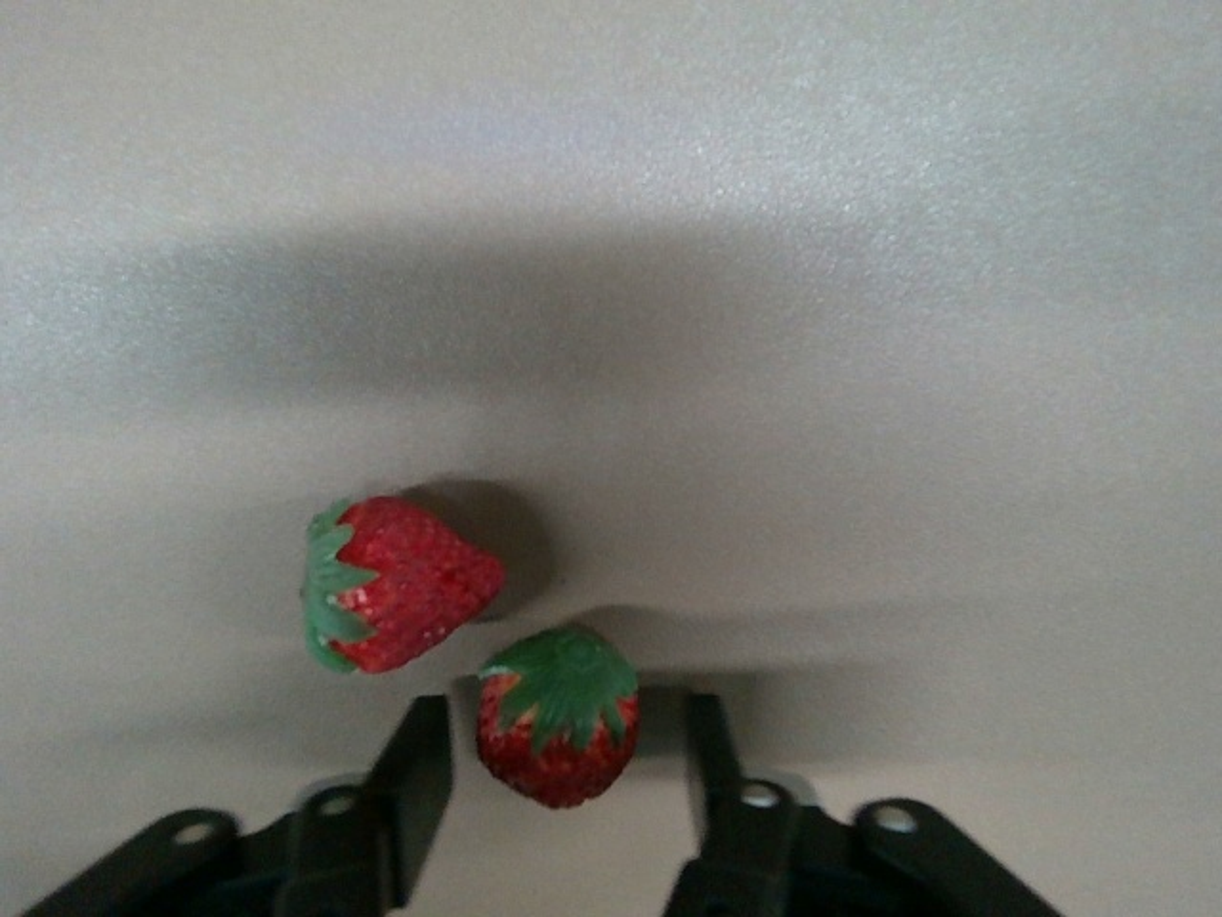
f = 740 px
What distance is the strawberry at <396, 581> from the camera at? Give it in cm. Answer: 12.6 centimeters, roughly.
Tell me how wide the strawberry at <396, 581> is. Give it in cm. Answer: It's about 3.5 centimeters across.
